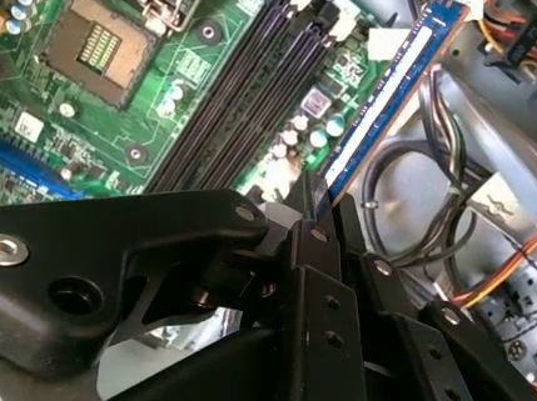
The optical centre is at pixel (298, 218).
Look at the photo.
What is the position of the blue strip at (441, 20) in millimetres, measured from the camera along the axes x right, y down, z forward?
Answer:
[38, -54, 132]
